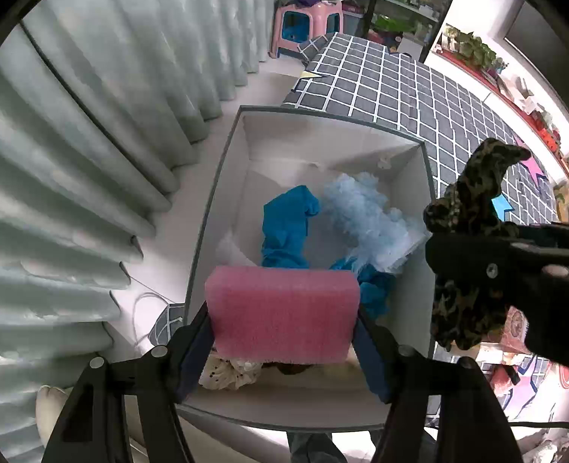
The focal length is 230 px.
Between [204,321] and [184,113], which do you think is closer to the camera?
[204,321]

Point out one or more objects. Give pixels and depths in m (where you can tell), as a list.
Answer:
- blue cloth (286,226): 0.219 m
- pink stool (307,23)
- cream scrunchie (231,369): 0.171 m
- pink sponge (282,313): 0.095 m
- white box (227,170): 0.208 m

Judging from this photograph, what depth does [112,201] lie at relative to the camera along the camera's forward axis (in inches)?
22.69

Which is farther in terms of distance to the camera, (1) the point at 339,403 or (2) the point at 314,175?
(2) the point at 314,175

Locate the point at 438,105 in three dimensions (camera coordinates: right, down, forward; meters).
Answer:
(0.332, -0.279, 0.363)

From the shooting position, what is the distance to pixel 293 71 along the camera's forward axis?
114.4cm

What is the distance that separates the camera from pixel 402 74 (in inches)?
15.09

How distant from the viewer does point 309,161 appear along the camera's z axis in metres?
0.29

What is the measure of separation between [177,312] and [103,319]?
66.6 centimetres

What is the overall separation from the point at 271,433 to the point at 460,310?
2.916ft

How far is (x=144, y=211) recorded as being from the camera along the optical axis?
2.605 ft

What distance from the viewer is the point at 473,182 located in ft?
0.25

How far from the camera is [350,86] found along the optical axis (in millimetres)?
357

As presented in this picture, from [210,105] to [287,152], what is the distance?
2.816 feet

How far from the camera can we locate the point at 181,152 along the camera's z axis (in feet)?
2.72

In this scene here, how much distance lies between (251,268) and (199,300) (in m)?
0.09

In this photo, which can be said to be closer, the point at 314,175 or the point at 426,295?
the point at 426,295

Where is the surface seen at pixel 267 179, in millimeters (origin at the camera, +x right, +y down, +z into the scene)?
(-22, -67, 290)
